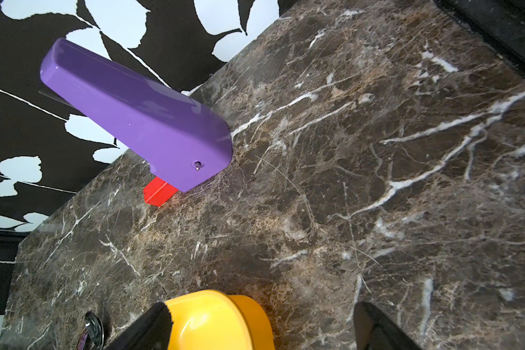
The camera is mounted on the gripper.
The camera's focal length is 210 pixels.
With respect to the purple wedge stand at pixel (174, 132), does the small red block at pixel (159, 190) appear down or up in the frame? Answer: down
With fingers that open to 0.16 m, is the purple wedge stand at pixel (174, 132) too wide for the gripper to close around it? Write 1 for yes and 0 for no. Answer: 0
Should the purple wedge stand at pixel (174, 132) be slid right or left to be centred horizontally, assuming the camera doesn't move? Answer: right
